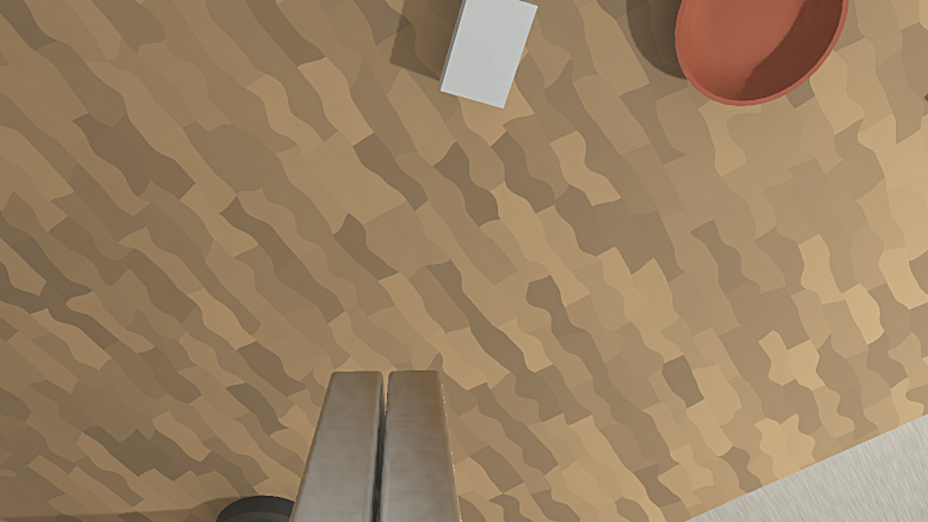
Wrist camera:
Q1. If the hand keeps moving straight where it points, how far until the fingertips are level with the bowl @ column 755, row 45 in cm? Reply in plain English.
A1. Roughly 31.3 cm ahead of the tips.

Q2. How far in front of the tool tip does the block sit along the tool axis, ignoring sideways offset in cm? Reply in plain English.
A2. Something like 29.6 cm.

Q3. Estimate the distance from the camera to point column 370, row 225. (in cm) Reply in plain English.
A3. Looks like 44.3 cm.

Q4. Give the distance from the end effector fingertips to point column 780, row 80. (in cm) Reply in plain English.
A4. Around 36.7 cm, I'd say.

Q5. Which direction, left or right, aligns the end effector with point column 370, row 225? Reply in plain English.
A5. Should be left.

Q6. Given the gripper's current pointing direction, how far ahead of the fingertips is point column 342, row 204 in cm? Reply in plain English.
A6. Around 31.3 cm forward.

